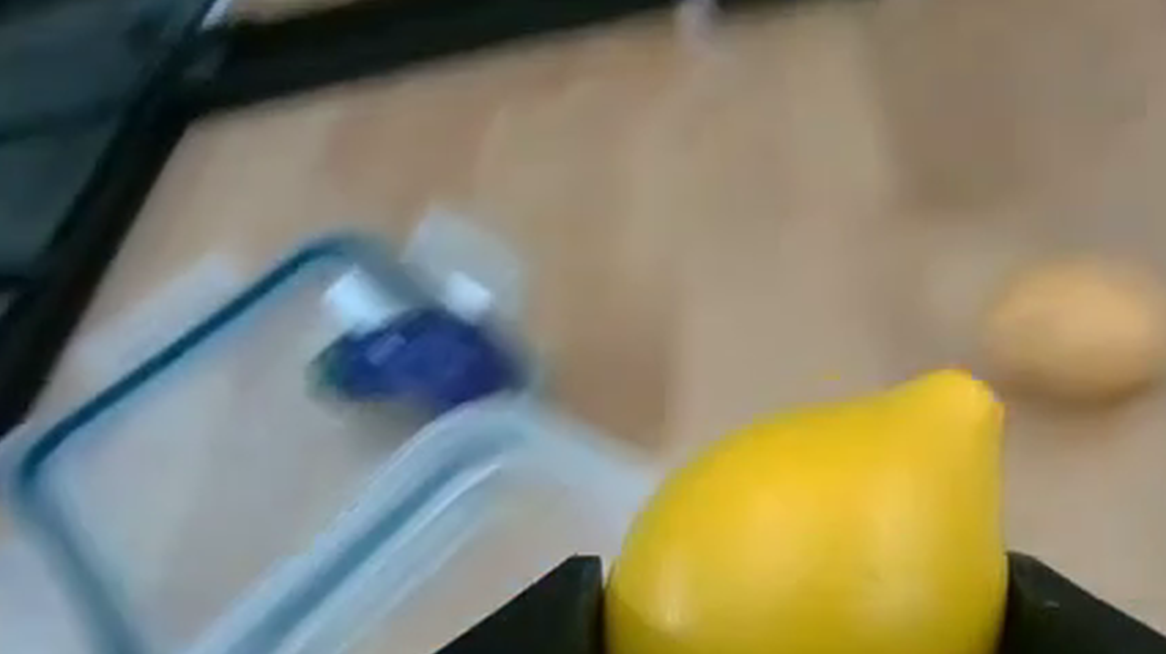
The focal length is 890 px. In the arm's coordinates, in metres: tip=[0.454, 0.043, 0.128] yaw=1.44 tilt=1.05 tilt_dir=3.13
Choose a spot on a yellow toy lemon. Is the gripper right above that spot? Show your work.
Yellow toy lemon: pixel (806, 611)
Where the gripper would land: (799, 599)
Error right in the image ≈ 0.004 m
Error up in the image ≈ -0.014 m
Image right, in the arm's axes = (cos(yaw), sin(yaw)) = (cos(1.44), sin(1.44)) = (0.130, 0.991)
Image up, in the arm's axes = (-sin(yaw), cos(yaw)) = (-0.991, 0.130)
Move = error right × image right + error up × image up = 0.004 × (0.130, 0.991) + (-0.014) × (-0.991, 0.130) = (0.014, 0.002) m
New position = tip + move = (0.454, 0.043) + (0.014, 0.002) = (0.468, 0.045) m
Length of the move = √(0.014² + 0.002²) = 0.014 m
Lined up (within 0.02 m)? 0.014 < 0.02, so yes
